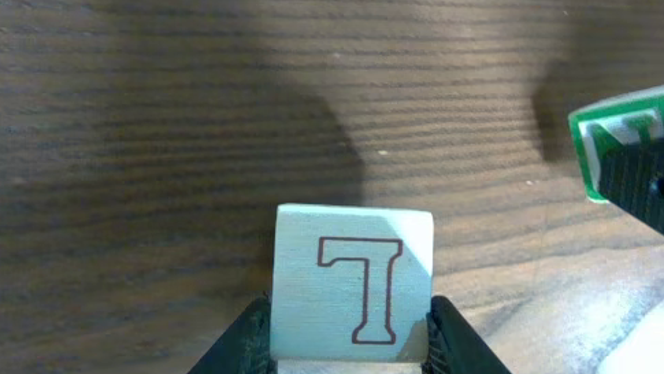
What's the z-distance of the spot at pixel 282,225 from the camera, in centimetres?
8.7
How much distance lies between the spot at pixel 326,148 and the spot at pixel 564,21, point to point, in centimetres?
11.3
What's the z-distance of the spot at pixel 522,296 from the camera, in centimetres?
15.4
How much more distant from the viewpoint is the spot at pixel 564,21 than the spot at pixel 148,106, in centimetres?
5.5
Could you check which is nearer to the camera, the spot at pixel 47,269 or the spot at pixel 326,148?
spot at pixel 47,269
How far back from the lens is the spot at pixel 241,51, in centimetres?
11.9
